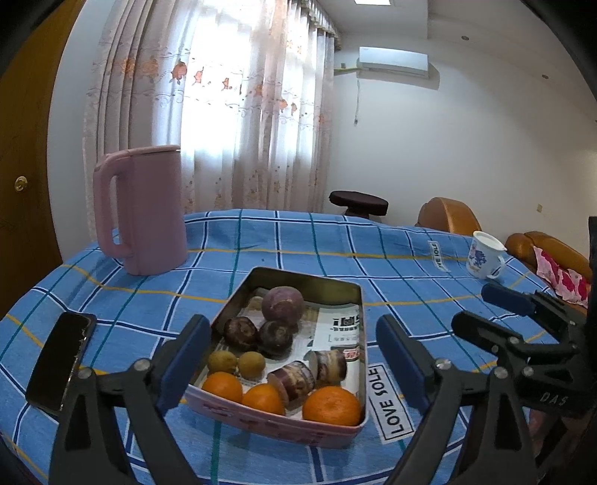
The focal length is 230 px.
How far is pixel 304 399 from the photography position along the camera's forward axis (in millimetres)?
172

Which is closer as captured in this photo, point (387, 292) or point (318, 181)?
point (387, 292)

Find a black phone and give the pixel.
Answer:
[62,358]

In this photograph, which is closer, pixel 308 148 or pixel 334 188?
pixel 308 148

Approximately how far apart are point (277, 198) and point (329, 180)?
1080mm

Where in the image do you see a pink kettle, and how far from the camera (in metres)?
[146, 209], 0.304 metres

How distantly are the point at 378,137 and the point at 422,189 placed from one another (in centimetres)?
78.2

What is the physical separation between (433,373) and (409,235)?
1.638 feet

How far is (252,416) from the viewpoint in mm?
131

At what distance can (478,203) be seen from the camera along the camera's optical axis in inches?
76.29

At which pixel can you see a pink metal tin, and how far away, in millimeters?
(306,278), 303 millimeters

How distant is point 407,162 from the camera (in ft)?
7.180

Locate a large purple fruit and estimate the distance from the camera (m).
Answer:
(283, 302), 0.245 m

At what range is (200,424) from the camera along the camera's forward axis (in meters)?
0.142

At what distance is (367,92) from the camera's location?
6.737ft

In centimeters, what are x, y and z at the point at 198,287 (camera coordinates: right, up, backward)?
(-14.2, -4.9, -32.5)

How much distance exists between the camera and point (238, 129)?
1270 millimetres

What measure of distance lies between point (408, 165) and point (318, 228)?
2.334m

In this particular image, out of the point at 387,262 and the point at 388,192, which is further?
the point at 388,192

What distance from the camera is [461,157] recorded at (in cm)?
186.0

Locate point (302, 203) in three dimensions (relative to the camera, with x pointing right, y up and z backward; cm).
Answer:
(10.9, 52.5, -225.9)
